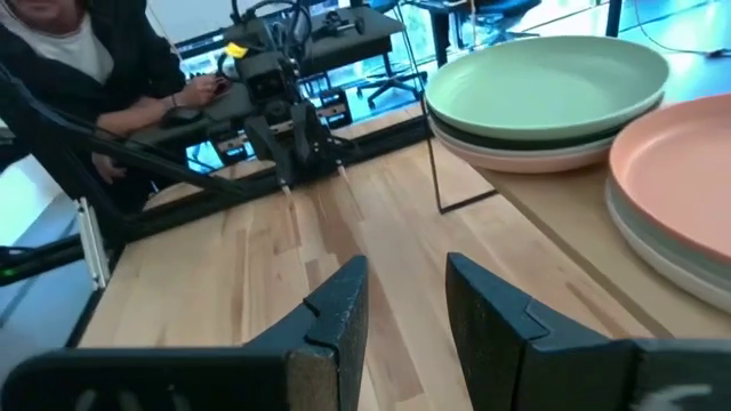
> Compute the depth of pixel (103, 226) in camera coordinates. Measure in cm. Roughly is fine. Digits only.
64
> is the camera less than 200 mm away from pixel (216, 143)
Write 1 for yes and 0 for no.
0
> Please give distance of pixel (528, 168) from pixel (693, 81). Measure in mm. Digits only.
2874
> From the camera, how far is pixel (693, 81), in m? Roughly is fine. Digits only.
2.31
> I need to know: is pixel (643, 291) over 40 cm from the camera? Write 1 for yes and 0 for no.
0
